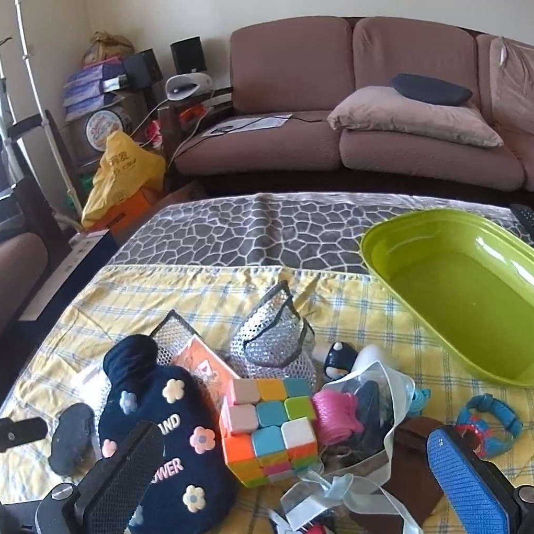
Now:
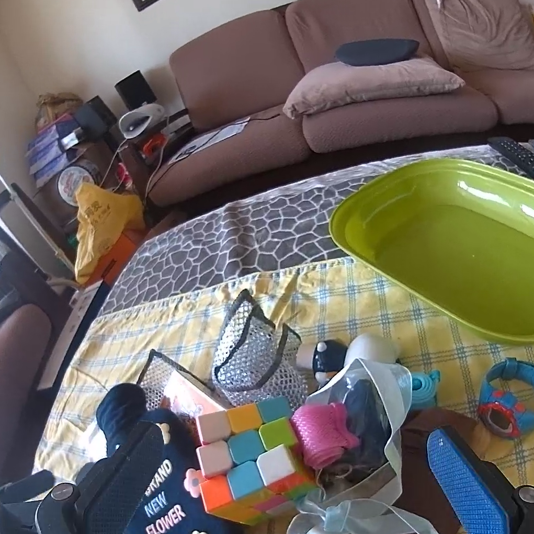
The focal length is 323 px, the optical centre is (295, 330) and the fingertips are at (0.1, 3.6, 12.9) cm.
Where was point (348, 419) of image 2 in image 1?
[357, 409]
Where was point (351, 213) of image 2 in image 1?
[379, 238]
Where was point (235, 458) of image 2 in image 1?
[261, 421]
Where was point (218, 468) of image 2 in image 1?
[244, 427]
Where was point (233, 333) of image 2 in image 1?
[264, 314]
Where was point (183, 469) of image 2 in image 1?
[192, 426]
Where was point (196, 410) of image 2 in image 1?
[210, 375]
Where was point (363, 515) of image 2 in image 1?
[357, 491]
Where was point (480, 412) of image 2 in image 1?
[456, 431]
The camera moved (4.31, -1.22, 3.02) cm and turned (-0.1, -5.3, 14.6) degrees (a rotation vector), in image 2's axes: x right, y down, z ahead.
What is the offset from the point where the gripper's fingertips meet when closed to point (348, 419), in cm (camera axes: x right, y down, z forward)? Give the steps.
In image 1: (357, 409)
Lens distortion: small
With the camera's turn undone = (357, 409) rotated by (0.1, 5.3, -14.6) degrees = (407, 388)
Shift in x = 407 − 348 = 59 px
Pixels from centre = 407 − 295 = 112 px
Depth = (focal length × move right − pixels from centre × move ahead) ÷ shift = (323 × 4.31 − 112 × 3.02) ÷ 59 = (1392.13 − 338.24) ÷ 59 = 1053.89 ÷ 59 = 17.9 cm
Right of the camera = (x − centre x) × depth ÷ focal length = (348 − 295) × 17.9 ÷ 323 = 2.9 cm
Down from the camera = (y − centre y) × depth ÷ focal length = (419 − 330) × 17.9 ÷ 323 = 4.9 cm
Offset = (right, down, depth) − fingertips = (2.9, 4.9, 17.9) − (0.1, 3.6, 12.9) = (2.8, 1.3, 5.0) cm
Between the fingers? no
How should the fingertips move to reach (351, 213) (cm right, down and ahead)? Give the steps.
In image 1: (379, 238)
Lens distortion: small
With the camera's turn undone = (379, 238) rotated by (0.1, 5.3, -14.6) degrees = (384, 213)
Shift in x = 384 − 351 = 33 px
Pixels from centre = 384 − 295 = 89 px
Depth = (focal length × move right − pixels from centre × move ahead) ÷ shift = (323 × 4.31 − 89 × 3.02) ÷ 33 = (1392.13 − 268.78) ÷ 33 = 1123.35 ÷ 33 = 34.0 cm
Right of the camera ≈ 6.2 cm
Down from the camera ≈ -13.1 cm
Offset = (right, down, depth) − fingertips = (6.2, -13.1, 34.0) − (0.1, 3.6, 12.9) = (6.1, -16.7, 21.1) cm
Between the fingers? no
